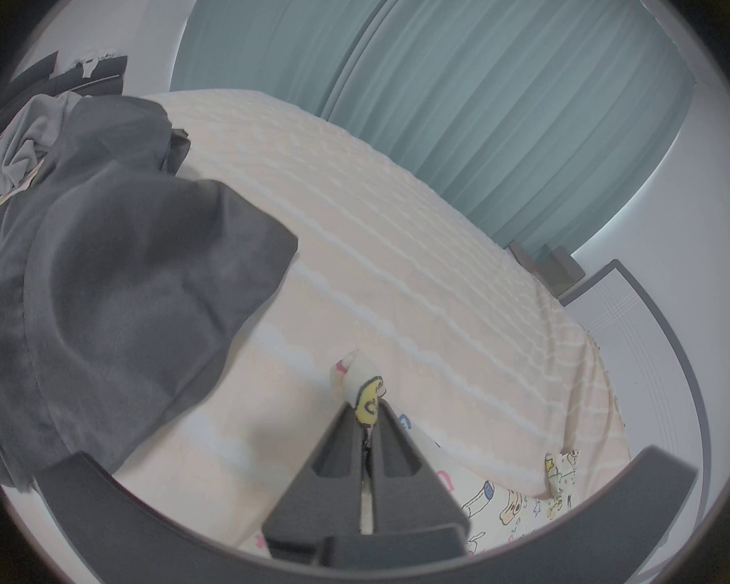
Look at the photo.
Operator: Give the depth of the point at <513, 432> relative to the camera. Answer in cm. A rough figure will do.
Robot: The distance from the camera to the point at <513, 432> is 20cm.
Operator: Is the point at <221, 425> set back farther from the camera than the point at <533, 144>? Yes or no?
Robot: no
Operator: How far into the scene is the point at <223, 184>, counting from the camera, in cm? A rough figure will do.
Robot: From the viewpoint of this photo, the point at <223, 184> is 14cm away.
